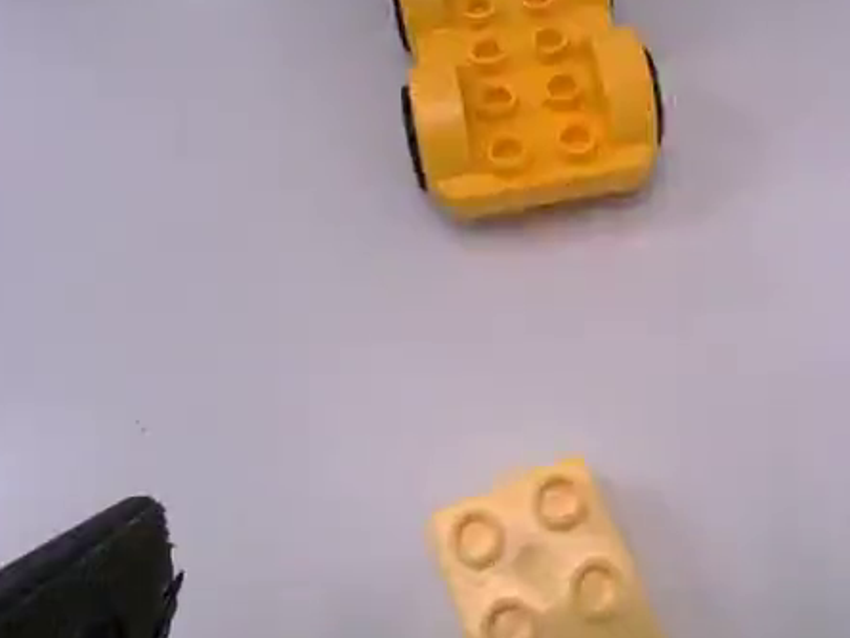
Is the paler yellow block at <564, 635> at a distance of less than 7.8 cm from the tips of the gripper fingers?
Yes
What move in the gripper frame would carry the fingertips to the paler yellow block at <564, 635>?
0.6 cm right; 3.9 cm down; 1.6 cm forward
